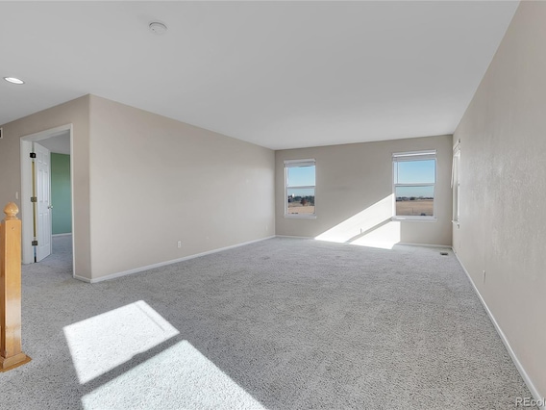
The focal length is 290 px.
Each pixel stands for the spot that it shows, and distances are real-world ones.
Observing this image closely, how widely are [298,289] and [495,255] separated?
1.96 meters

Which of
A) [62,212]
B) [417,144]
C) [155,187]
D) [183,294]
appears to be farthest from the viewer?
[62,212]

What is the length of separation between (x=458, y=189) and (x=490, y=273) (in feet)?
9.45

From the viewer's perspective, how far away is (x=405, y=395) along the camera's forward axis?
1605 mm

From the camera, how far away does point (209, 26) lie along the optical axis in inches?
88.0

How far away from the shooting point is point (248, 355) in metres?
2.01

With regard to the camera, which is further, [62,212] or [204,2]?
[62,212]

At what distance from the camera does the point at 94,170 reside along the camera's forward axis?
370 cm

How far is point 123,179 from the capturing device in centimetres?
406

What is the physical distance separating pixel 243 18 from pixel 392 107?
9.46 ft

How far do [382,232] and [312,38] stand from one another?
531cm

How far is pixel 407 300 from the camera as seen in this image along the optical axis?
3.07 meters

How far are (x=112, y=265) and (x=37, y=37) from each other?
271 centimetres

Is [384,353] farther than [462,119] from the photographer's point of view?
No

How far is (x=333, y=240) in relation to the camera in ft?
24.0

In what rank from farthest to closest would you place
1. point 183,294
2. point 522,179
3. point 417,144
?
point 417,144 → point 183,294 → point 522,179

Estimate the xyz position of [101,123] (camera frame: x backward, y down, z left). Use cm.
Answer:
(-375, -106, 225)

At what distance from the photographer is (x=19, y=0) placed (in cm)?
192

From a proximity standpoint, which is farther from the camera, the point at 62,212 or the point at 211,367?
the point at 62,212

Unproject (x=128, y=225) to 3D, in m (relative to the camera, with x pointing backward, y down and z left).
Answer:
(-4.13, 0.30, 2.09)

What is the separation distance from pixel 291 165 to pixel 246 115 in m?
3.38

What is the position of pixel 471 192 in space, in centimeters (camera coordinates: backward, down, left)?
(-362, -16, -247)

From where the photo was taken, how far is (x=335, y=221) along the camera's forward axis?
7.28 metres
